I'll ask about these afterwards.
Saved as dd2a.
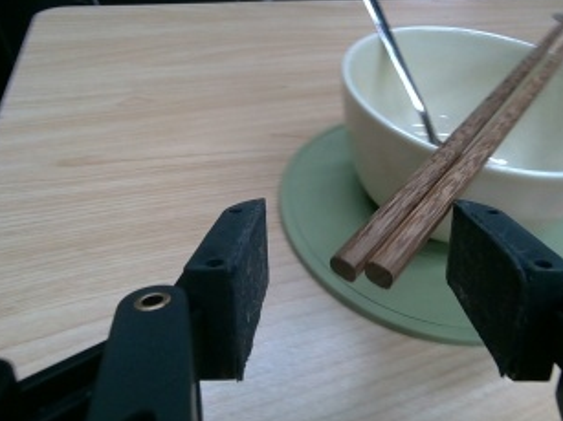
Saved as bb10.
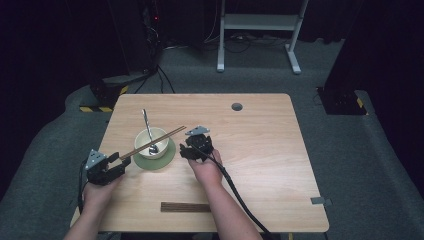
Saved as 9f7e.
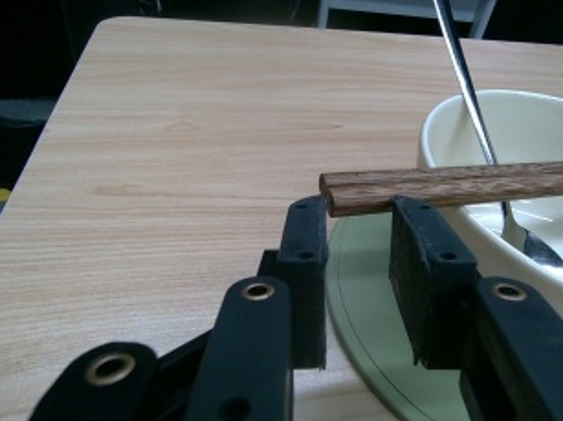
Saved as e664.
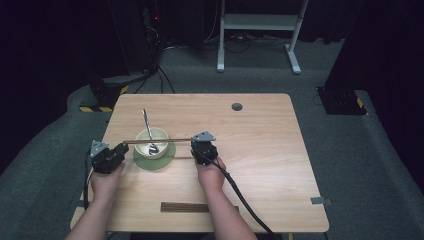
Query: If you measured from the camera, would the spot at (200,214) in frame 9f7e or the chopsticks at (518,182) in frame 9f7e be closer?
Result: chopsticks at (518,182) in frame 9f7e
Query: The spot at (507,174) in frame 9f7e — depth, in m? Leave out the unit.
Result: 0.112
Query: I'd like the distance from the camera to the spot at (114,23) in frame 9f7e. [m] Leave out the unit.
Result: 0.354
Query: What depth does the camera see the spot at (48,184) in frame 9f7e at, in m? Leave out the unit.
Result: 0.207
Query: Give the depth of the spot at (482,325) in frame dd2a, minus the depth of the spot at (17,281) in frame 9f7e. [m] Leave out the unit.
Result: -0.088
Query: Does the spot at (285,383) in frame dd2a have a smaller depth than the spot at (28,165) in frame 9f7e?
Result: Yes
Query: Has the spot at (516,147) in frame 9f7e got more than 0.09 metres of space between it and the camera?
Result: Yes
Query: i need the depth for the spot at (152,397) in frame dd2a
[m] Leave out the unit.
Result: 0.049
